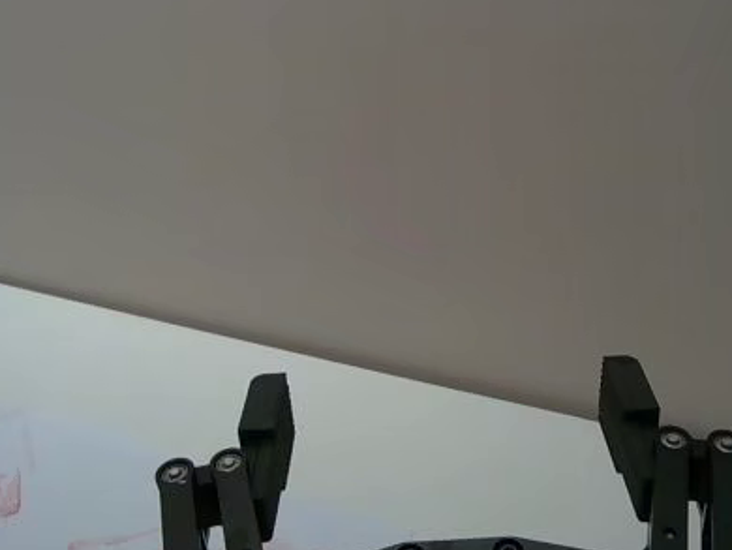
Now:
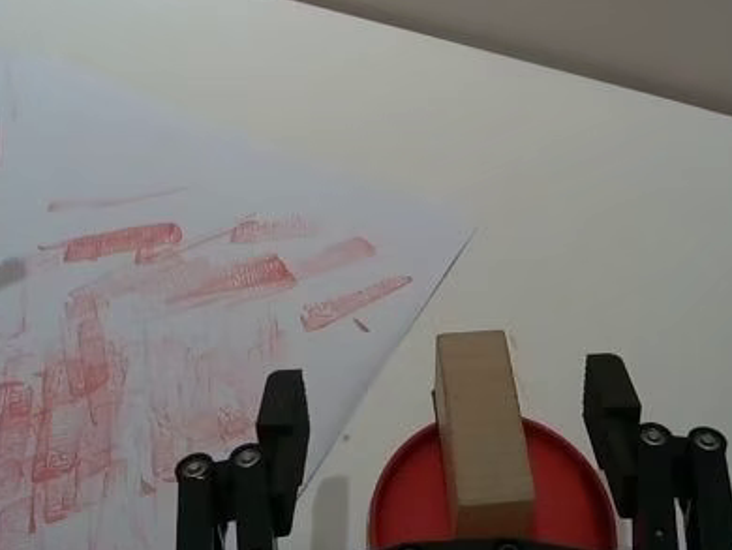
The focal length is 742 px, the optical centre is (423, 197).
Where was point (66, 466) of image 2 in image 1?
out of view
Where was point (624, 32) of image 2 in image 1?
[513, 363]
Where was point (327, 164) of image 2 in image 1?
[293, 490]
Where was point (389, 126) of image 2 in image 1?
[340, 453]
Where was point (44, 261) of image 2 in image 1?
out of view
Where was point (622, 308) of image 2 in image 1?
out of view
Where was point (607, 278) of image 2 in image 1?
out of view
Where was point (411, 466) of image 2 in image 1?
out of view
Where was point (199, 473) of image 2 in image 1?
on the gripper
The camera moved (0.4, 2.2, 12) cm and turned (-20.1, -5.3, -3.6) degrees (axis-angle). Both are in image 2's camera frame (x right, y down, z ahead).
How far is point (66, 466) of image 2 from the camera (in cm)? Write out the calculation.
In image 1: out of view, so can't triangulate
Depth by eye ≈ 21.3 cm
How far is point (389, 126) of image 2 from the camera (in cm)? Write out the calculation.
In image 1: (340, 453)
Lens distortion: small
With the camera's turn undone = (340, 453) rotated by (20.1, 5.3, 3.6) degrees = (405, 179)
Disparity in y = 179 - 126 = 53 px
Pixels from centre = 179 - 197 = -18 px
Depth = (focal length · move down - pixels from centre · move ahead) / disparity = (742 · 2.2 - (-18) · 12) / 53 = (1632.4 - (-216)) / 53 = 1848.4 / 53 = 34.9 cm
